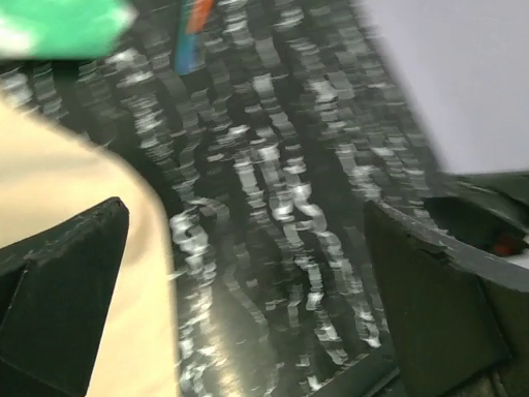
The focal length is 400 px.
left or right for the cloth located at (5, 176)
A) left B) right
A
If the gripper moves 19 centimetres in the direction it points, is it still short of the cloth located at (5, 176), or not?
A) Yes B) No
B
